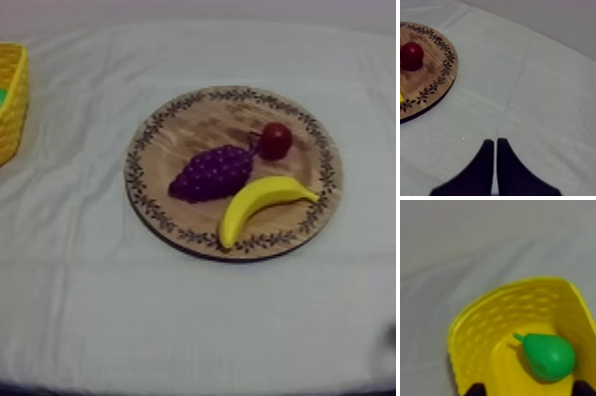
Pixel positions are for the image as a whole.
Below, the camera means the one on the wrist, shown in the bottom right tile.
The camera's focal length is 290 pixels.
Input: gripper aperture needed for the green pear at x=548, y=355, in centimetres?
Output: Probably around 7.6 centimetres.
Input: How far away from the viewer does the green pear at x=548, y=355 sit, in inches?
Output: Roughly 16.9 inches from the viewpoint.
